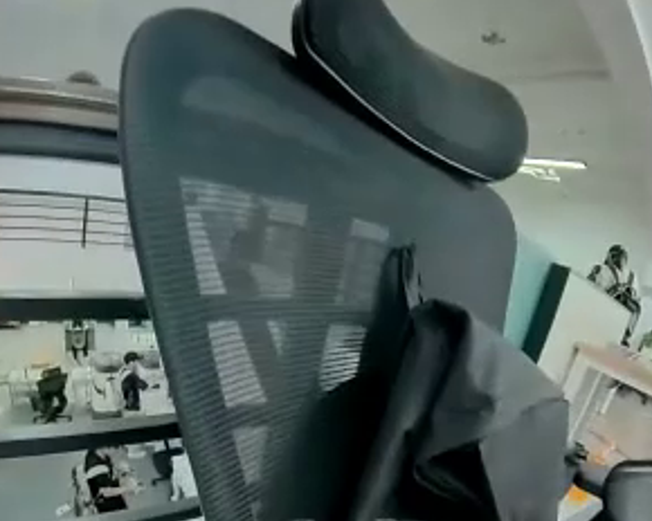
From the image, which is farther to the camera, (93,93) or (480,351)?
(93,93)

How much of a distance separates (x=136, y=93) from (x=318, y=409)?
0.758 ft

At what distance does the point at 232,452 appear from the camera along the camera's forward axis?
0.588ft

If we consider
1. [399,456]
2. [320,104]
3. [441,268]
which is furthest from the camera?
[441,268]

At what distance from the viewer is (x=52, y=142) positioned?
296 millimetres

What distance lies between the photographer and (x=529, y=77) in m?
3.435

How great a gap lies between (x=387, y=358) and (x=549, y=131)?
519.4cm

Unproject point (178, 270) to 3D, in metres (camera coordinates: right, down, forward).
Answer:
(-0.083, 0.003, 0.187)

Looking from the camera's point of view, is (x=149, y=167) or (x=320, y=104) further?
(x=320, y=104)

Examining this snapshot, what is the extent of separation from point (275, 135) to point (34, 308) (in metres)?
0.313

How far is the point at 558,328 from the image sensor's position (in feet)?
2.882

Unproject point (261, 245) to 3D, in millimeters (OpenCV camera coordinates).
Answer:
(-41, -10, 224)

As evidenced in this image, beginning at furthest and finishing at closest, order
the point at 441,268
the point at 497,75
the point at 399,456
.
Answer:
the point at 497,75 > the point at 441,268 > the point at 399,456

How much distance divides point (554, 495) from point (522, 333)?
730mm

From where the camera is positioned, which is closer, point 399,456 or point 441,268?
point 399,456

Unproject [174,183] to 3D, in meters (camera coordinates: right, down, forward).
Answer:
(-0.085, -0.046, 0.190)

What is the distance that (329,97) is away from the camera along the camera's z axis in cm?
27.6

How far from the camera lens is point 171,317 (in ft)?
0.588

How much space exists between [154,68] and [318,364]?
217 millimetres

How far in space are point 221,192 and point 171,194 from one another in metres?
0.030

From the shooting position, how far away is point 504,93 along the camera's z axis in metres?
0.418

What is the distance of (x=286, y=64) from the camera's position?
249 millimetres

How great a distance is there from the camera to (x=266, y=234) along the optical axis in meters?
0.227
